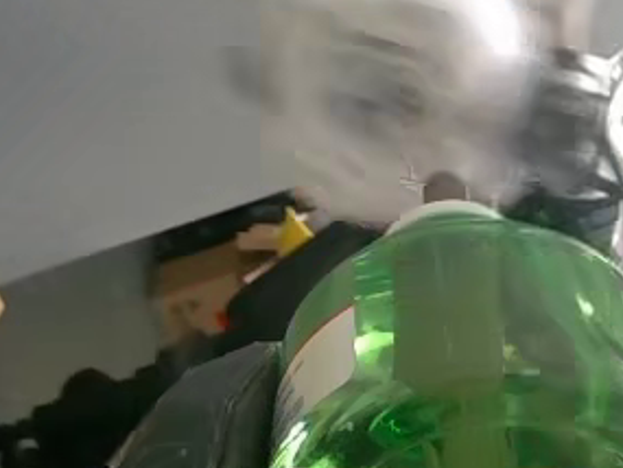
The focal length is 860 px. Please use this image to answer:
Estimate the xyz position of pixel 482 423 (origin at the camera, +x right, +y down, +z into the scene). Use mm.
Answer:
(15, 16, 73)

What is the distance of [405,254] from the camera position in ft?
0.30

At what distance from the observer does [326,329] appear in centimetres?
8.8

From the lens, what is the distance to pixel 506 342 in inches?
2.96

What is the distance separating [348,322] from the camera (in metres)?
0.09

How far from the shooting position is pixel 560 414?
0.236ft

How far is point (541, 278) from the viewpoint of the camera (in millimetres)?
85

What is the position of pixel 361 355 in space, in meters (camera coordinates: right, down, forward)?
(0.005, 0.011, 0.080)

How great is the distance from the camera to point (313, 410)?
0.08 m

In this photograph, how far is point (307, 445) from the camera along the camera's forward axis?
0.250 feet

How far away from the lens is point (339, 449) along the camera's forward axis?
76 millimetres

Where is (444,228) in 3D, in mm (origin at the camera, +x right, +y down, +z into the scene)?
(15, -1, 96)
